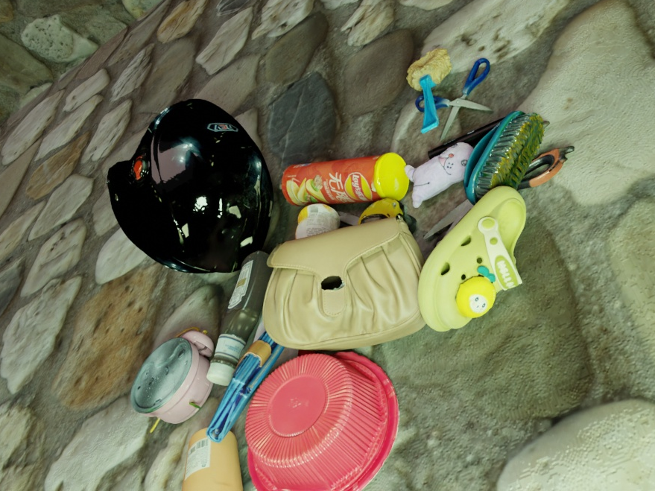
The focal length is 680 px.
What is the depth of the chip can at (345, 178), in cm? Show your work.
Edge pixels: (280, 183), (408, 176)
Physical span across the line of sight ≈ 19.4 cm
Span in the image = sqrt((408 - 280)^2 + (183 - 176)^2) = 128 px
Distance = focal length * physical span / span in the image = 680 * 19.4 / 128 = 103.1 cm
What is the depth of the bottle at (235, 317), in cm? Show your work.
Edge pixels: (263, 251), (220, 385)
Physical span across the line of sight ≈ 20.3 cm
Span in the image = sqrt((263 - 220)^2 + (385 - 251)^2) = 141 px
Distance = focal length * physical span / span in the image = 680 * 20.3 / 141 = 97.9 cm
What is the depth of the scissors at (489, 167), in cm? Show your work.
Edge pixels: (424, 236), (563, 163)
Physical span across the line of sight ≈ 20.2 cm
Span in the image = sqrt((563 - 424)^2 + (236 - 163)^2) = 157 px
Distance = focal length * physical span / span in the image = 680 * 20.2 / 157 = 87.5 cm
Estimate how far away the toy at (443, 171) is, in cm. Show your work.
Edge pixels: (409, 175), (473, 147)
Physical span across the line of sight ≈ 9.6 cm
Span in the image = sqrt((473 - 409)^2 + (175 - 147)^2) = 70 px
Distance = focal length * physical span / span in the image = 680 * 9.6 / 70 = 93.3 cm
